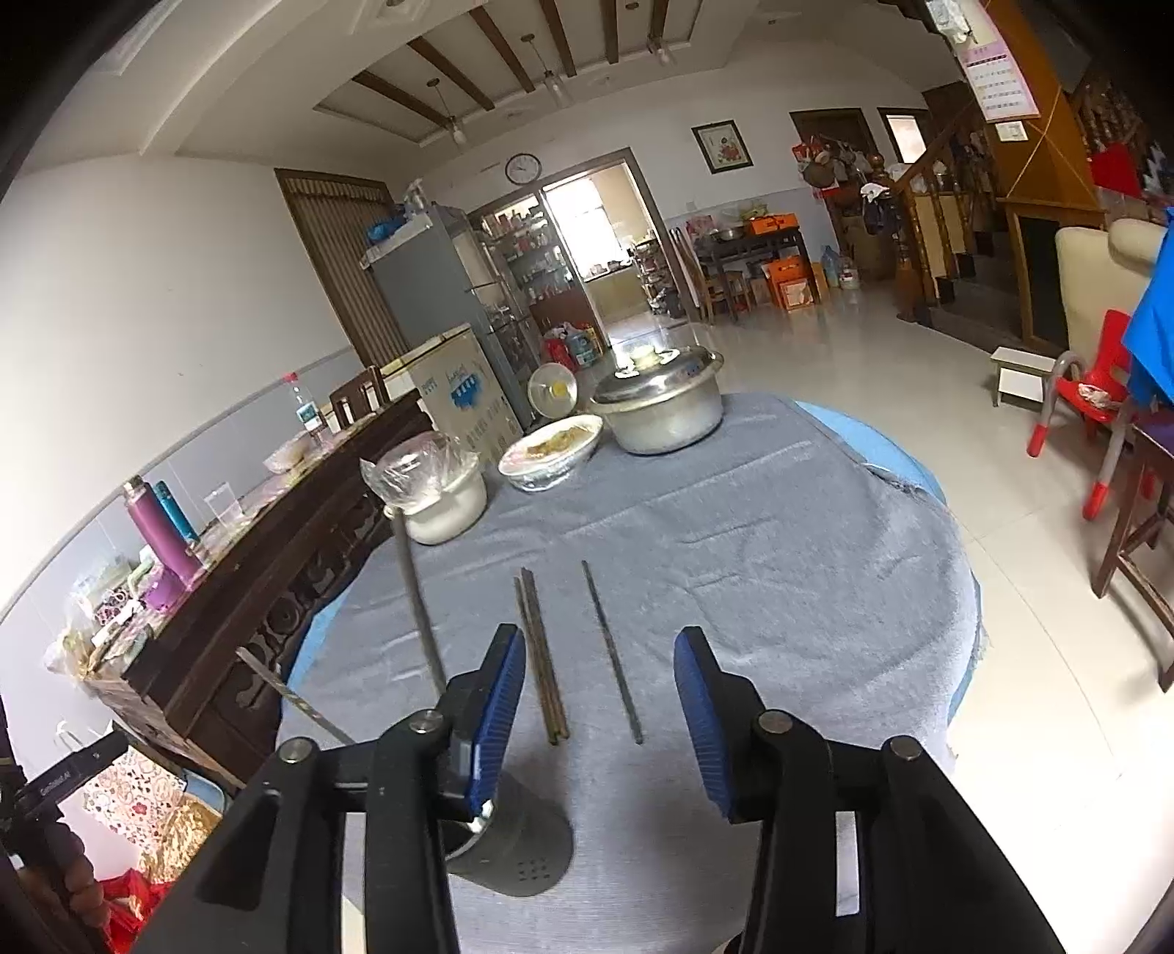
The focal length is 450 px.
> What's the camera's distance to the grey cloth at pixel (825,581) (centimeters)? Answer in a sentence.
The z-distance from the camera to the grey cloth at pixel (825,581) is 34.7 centimeters.
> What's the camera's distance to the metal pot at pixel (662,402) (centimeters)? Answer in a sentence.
The z-distance from the camera to the metal pot at pixel (662,402) is 59.4 centimeters.
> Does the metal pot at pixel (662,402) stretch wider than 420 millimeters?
No
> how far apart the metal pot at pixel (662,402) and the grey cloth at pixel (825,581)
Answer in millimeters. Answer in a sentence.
The Euclidean distance from the metal pot at pixel (662,402) to the grey cloth at pixel (825,581) measures 341 millimeters.
